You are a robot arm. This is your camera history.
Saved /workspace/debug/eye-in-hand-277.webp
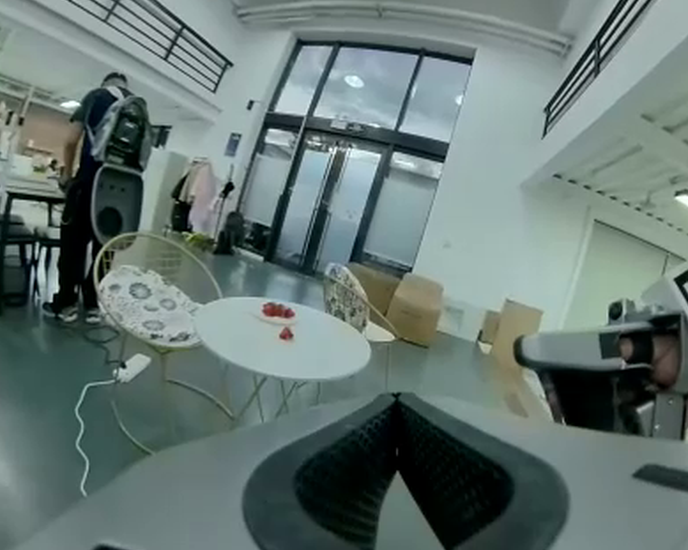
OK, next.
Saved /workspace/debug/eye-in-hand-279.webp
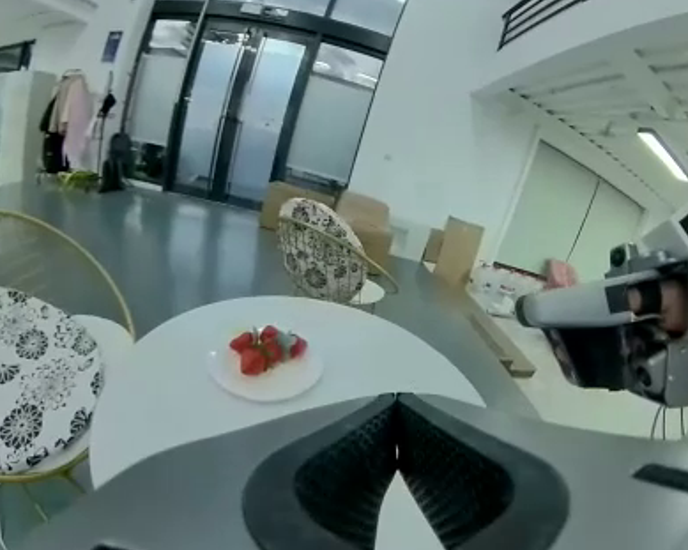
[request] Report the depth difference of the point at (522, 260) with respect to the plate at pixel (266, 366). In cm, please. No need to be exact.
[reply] ~343 centimeters
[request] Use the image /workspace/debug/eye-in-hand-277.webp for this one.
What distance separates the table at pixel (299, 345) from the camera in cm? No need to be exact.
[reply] ~69 centimeters
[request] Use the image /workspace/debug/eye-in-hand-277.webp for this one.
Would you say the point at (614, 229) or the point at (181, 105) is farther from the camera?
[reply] the point at (181, 105)
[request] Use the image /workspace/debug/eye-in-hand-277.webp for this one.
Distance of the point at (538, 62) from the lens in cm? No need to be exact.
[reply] ~283 centimeters
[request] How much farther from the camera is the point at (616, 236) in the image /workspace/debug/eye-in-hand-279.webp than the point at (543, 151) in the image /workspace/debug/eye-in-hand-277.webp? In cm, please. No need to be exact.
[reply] 105 centimeters
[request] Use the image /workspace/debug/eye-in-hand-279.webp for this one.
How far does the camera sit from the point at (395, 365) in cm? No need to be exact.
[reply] ~41 centimeters
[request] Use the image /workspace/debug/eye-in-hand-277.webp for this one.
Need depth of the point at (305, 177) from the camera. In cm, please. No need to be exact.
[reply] ~461 centimeters
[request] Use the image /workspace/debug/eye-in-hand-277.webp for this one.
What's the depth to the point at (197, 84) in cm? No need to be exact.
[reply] ~407 centimeters
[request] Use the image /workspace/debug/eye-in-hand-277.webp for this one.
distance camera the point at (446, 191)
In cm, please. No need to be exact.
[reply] ~361 centimeters
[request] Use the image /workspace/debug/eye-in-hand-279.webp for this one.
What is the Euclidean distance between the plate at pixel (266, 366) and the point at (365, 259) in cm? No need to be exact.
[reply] ~53 centimeters
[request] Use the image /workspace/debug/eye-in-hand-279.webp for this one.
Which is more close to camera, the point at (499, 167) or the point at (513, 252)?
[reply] the point at (499, 167)
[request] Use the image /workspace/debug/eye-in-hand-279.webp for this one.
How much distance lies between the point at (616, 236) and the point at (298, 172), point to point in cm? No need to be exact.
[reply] ~590 centimeters
